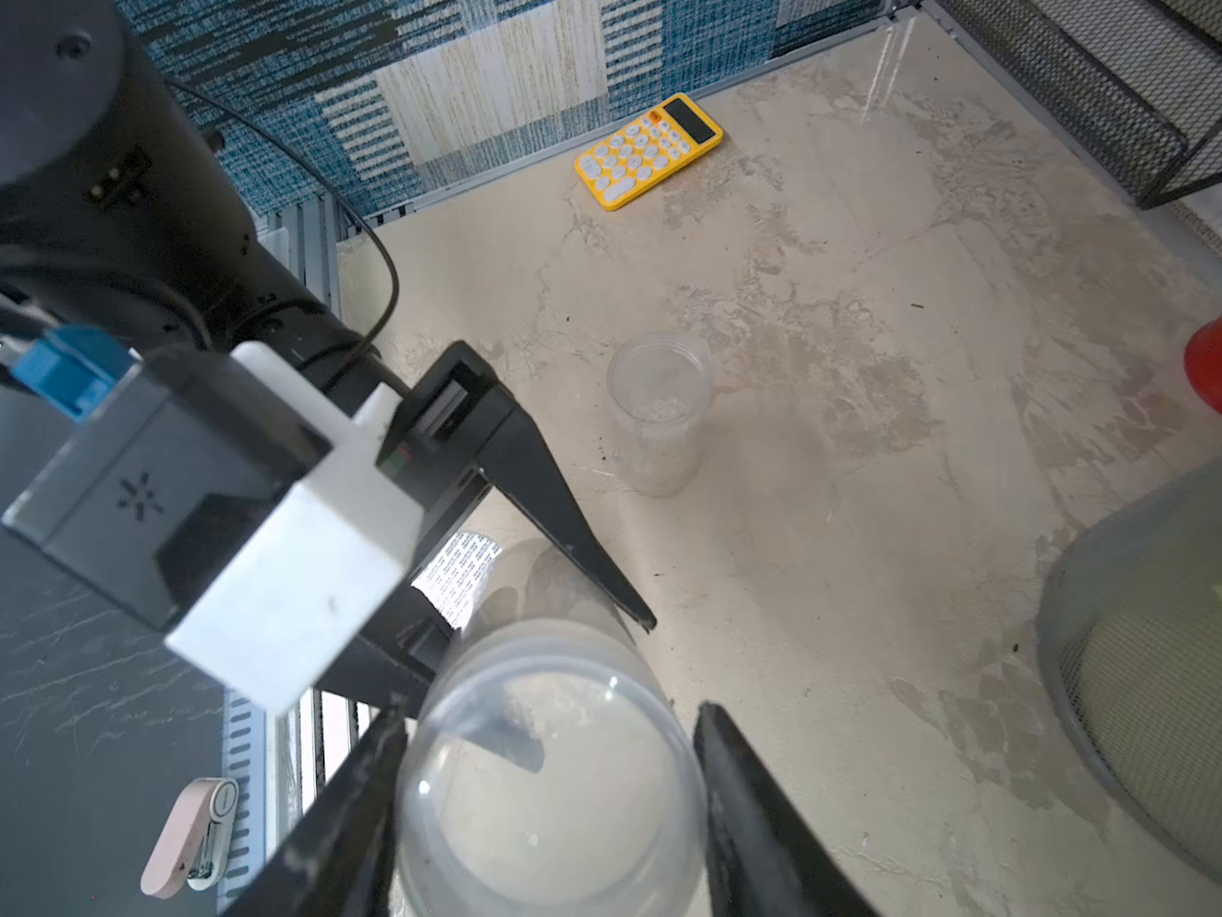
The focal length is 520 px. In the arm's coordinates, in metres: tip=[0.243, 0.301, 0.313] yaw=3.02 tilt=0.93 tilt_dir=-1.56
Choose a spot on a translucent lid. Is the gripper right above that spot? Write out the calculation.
Translucent lid: pixel (548, 793)
Going straight down, the gripper lands at: (550, 748)
Error right in the picture ≈ 0.001 m
Error up in the picture ≈ -0.006 m
Picture right, in the arm's axes = (cos(yaw), sin(yaw)) = (cos(3.02), sin(3.02)) = (-0.993, 0.121)
Picture up, in the arm's axes = (-sin(yaw), cos(yaw)) = (-0.121, -0.993)
Move = error right · picture right + error up · picture up = 0.001 · (-0.993, 0.121) + (-0.006) · (-0.121, -0.993) = (0.000, 0.006) m
New position = tip + move = (0.243, 0.301) + (0.000, 0.006) = (0.243, 0.307) m
Length of the move = √(0.000² + 0.006²) = 0.006 m
Lined up (within 0.02 m)? 0.006 < 0.02, so yes
